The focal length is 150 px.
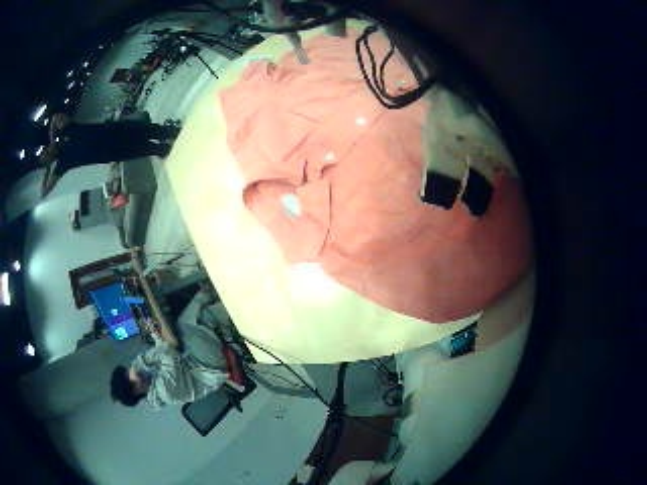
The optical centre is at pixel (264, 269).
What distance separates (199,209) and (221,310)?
3.280 ft

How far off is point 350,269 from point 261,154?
0.751ft

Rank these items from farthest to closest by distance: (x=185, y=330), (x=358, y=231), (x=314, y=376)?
(x=185, y=330)
(x=314, y=376)
(x=358, y=231)

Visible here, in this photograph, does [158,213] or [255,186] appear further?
[158,213]

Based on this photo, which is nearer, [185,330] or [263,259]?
[263,259]

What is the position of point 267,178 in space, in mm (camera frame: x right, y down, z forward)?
(6, -145, 220)

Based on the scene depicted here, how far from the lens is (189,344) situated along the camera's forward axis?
0.93m

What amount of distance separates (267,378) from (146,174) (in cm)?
395.3

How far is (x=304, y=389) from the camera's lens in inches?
57.07

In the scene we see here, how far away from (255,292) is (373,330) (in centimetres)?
24.9

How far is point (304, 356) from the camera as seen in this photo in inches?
12.49

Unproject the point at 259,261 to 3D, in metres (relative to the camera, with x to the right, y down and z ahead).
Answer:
(-0.009, -0.015, 0.310)

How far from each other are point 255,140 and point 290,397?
213.9 centimetres

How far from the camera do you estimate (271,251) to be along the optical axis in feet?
0.94

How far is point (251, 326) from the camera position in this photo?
390 millimetres

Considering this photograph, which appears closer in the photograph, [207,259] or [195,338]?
[207,259]

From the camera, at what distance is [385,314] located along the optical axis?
0.20 meters

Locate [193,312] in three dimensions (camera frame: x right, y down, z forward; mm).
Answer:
(-517, 316, 1016)

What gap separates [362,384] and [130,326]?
219.9 cm

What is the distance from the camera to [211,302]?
1.18 metres

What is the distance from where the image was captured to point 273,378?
1650 millimetres

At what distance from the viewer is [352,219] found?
17.4 centimetres

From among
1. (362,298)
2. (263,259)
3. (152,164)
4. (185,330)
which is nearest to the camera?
(362,298)
